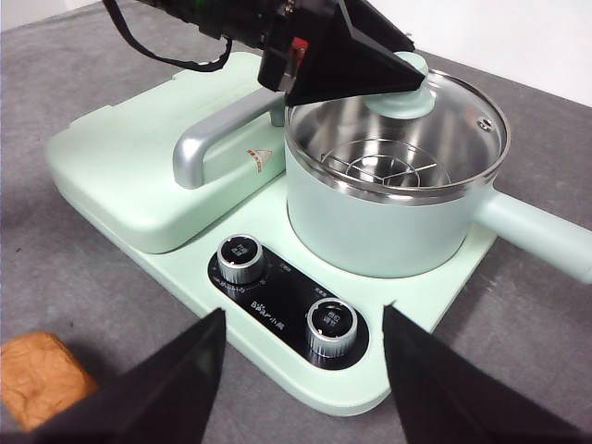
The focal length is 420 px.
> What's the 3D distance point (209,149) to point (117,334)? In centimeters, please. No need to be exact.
17 cm
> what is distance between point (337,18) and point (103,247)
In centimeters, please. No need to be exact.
30 cm
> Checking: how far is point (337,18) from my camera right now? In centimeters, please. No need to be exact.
24 cm
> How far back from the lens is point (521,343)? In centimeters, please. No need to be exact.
34 cm
